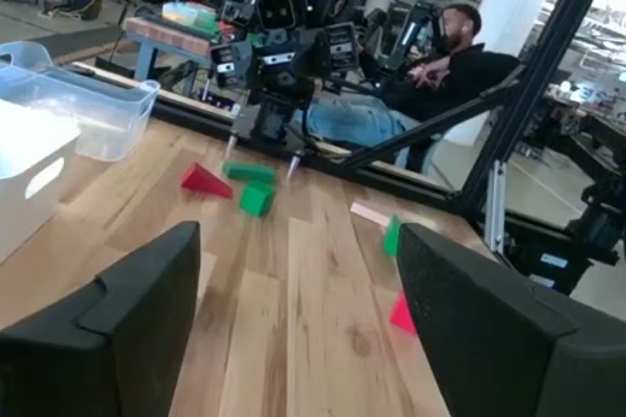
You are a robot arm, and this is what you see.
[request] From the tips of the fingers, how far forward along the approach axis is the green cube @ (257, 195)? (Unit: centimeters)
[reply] about 41.1 cm
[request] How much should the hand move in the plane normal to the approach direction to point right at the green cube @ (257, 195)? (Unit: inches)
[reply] 0.8 in to the left, then 6.5 in down
